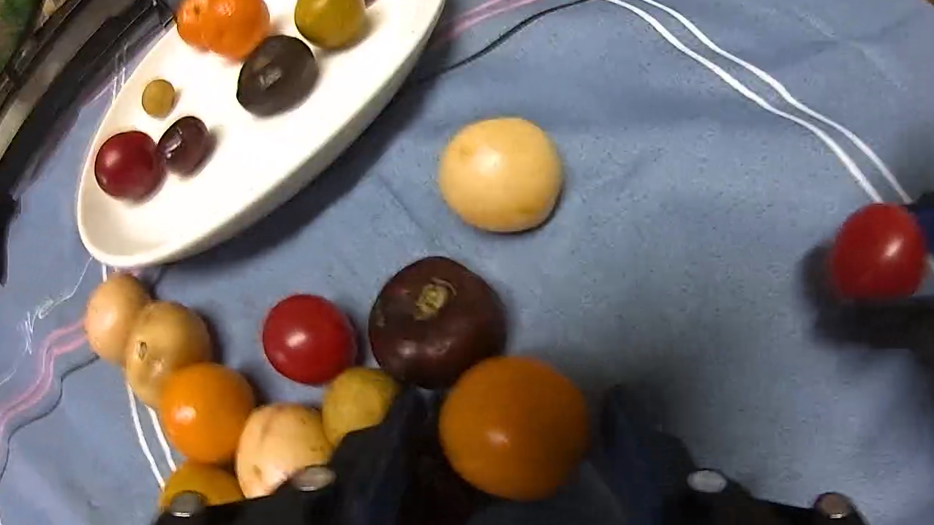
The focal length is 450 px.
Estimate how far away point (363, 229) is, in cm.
16.3
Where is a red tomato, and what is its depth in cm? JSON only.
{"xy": [875, 250], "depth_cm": 8.8}
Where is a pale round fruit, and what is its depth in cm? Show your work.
Position in the image: (499, 175)
Edge pixels: (437, 175), (564, 175)
Apparent span = 564 - 437 = 127 px
Real span ≈ 4.0 cm
Depth = focal length × real span / apparent span = 450 × 4.0 / 127 = 14.2 cm
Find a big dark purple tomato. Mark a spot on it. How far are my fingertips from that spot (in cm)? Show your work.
Where the fingertips would meet: pixel (508, 396), depth ≈ 13.1 cm
Big dark purple tomato: pixel (436, 319), depth ≈ 12.2 cm
Ahead = object depth - fingertip depth = 12.2 - 13.1 = -0.9 cm
Right of the fingertips ≈ -2.0 cm
Down from the fingertips ≈ -2.4 cm
Straight-line distance = √(ahead² + right² + down²) = √((-0.9)² + (-2.0)² + (-2.4)²) = 3.3 cm
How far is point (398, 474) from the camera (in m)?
0.090
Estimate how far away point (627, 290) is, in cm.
13.7
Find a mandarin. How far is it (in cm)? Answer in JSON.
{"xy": [224, 20], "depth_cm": 19.7}
